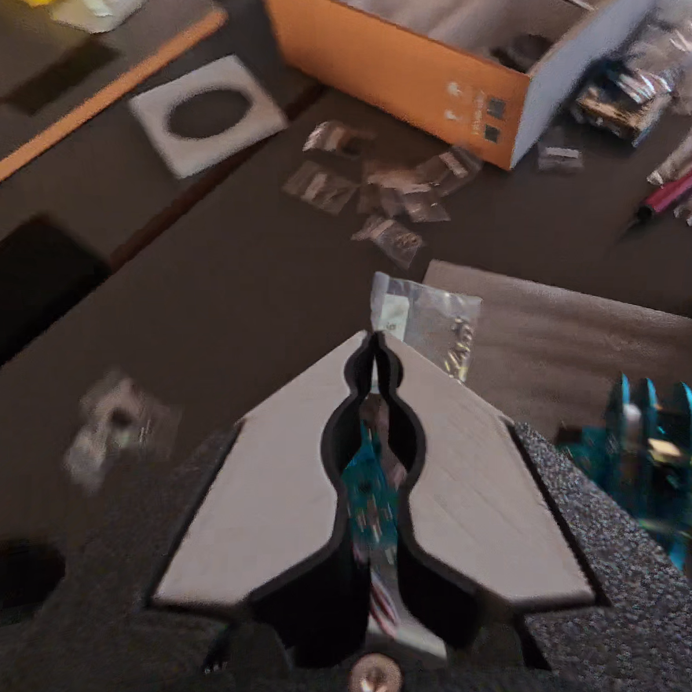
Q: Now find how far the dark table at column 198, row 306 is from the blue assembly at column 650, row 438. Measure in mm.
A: About 340 millimeters
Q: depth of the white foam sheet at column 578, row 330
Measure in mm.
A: About 351 millimeters
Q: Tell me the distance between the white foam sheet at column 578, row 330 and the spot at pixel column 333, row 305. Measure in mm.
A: About 195 millimeters
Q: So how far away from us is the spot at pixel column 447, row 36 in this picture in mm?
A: About 426 millimeters
